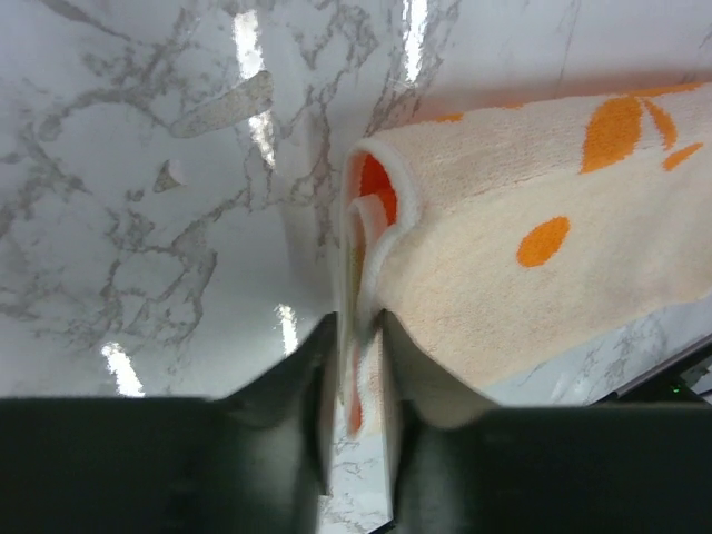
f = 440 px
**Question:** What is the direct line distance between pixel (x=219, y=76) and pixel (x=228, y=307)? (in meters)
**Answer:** My estimate is 0.07 meters.

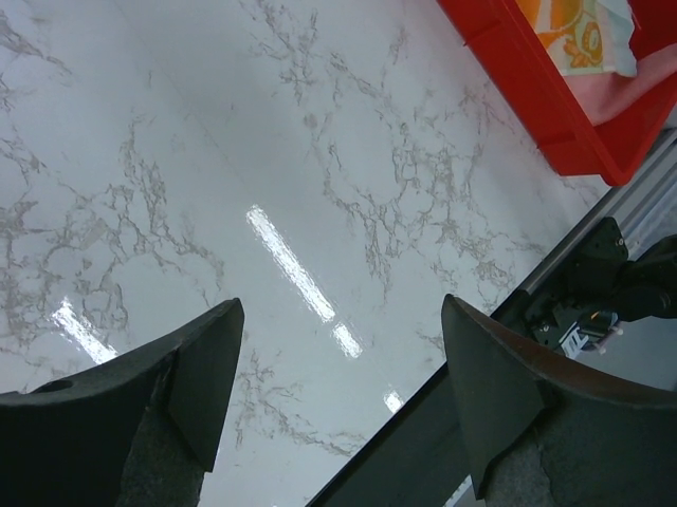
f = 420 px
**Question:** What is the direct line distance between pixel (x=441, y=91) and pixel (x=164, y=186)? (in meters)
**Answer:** My estimate is 0.28 meters.

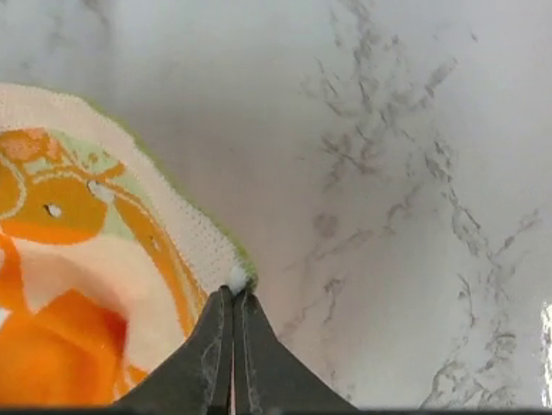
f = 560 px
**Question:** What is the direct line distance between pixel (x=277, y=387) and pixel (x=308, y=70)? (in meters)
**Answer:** My estimate is 0.23 meters.

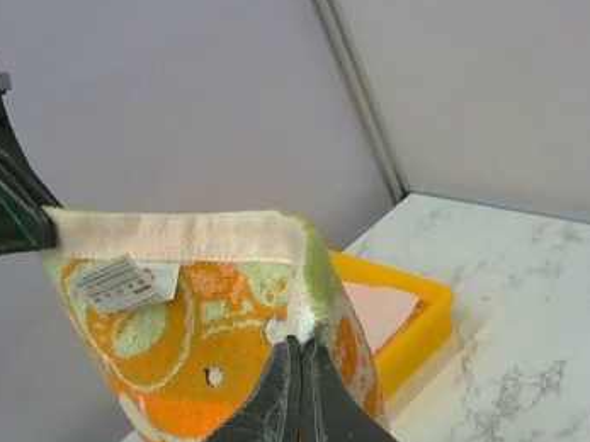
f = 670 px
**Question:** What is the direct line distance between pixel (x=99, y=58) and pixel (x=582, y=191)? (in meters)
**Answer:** My estimate is 0.64 meters.

